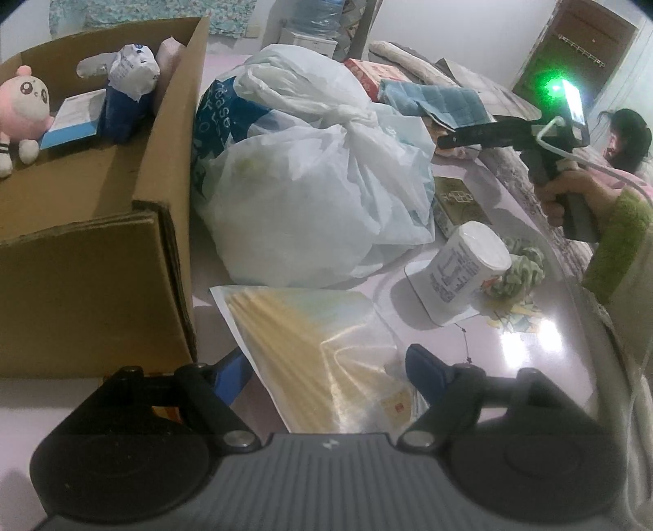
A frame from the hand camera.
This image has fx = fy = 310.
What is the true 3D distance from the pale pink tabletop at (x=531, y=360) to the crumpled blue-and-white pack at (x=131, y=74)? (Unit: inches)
17.5in.
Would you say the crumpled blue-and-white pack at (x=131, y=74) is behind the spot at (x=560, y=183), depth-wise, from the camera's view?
No.
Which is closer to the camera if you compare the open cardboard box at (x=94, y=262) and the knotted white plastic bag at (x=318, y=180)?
The open cardboard box.
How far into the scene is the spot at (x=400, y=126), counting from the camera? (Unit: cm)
21.3cm.
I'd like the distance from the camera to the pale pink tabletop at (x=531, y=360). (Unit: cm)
21.8cm.
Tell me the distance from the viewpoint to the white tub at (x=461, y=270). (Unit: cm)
19.8cm.
